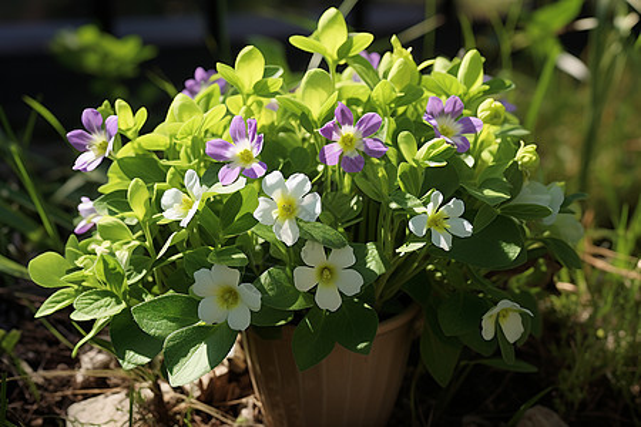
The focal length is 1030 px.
**How far away from the viewer does the light green leaf at (x=197, y=350) sit? I need it in cm. Reply in plain English.**
Approximately 59.7cm.

**Quick check: how far is the purple flower at (x=351, y=140) from the light green leaf at (x=197, y=350)? I need it in cm. Reply in plain English.**
15.1cm

**Tell me how far into the scene the green leaf at (x=438, y=350) sits, measured from the camera. I need it in cm. Reply in plain English.**
I'd say 68.2cm.

**depth from camera for the white flower at (x=193, y=197)
I need it in cm. Reply in plain English.**
It's 59.6cm away.

**point (x=2, y=309) or the purple flower at (x=351, y=140) nearer to camera
Reply in plain English.**
The purple flower at (x=351, y=140).

**I'm trying to tell which is farther from the camera, point (x=638, y=322) or point (x=188, y=326). Reply in plain English.**
Probably point (x=638, y=322).

